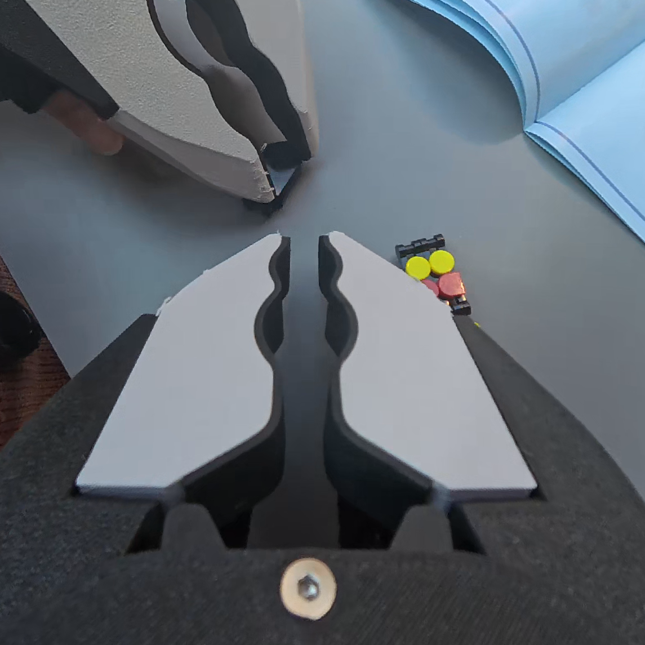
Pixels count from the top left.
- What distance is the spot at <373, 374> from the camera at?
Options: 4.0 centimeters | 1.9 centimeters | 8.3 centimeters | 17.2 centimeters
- 8.3 centimeters
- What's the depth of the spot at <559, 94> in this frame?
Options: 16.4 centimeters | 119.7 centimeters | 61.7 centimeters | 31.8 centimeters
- 16.4 centimeters
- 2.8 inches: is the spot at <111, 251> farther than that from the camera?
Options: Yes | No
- Yes
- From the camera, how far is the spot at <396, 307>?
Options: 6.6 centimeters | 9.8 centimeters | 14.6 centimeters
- 9.8 centimeters
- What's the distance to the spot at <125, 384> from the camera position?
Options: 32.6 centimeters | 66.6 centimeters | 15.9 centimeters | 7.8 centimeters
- 7.8 centimeters
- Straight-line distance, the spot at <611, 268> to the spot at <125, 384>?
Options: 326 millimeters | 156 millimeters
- 156 millimeters
